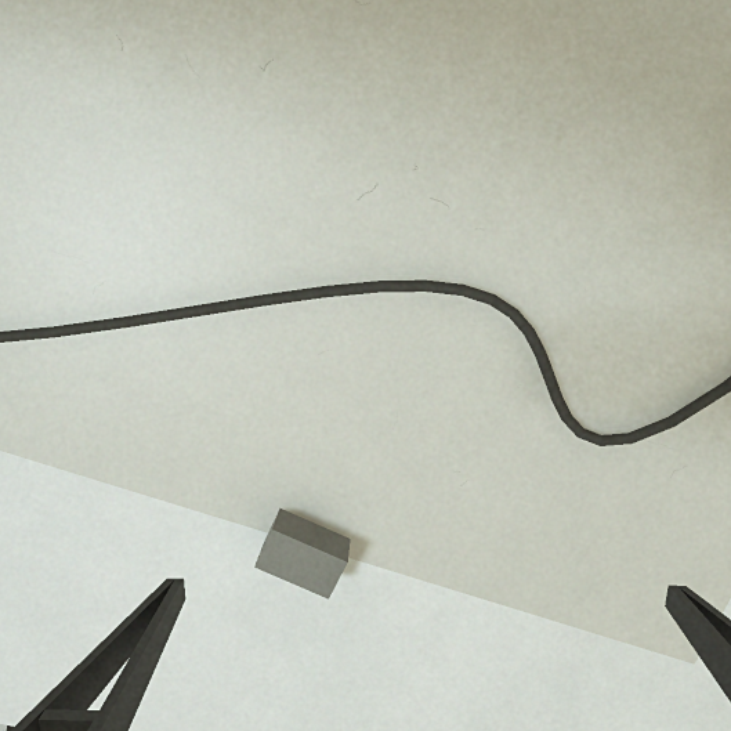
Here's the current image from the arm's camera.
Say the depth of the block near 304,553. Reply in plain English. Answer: The depth is 26.8 centimetres.
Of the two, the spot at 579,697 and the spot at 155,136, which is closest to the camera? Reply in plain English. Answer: Closer: the spot at 155,136
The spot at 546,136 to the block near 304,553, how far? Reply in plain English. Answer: ~21.4 centimetres
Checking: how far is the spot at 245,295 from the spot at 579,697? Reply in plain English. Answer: Just about 27.2 centimetres.
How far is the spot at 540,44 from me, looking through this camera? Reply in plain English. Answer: The spot at 540,44 sits about 23.0 centimetres away.
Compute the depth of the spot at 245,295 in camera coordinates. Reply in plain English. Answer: Roughly 26.0 centimetres from the viewpoint.
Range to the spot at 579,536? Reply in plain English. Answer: Somewhere near 28.3 centimetres.
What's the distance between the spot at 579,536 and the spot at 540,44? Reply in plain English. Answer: My estimate is 22.3 centimetres.
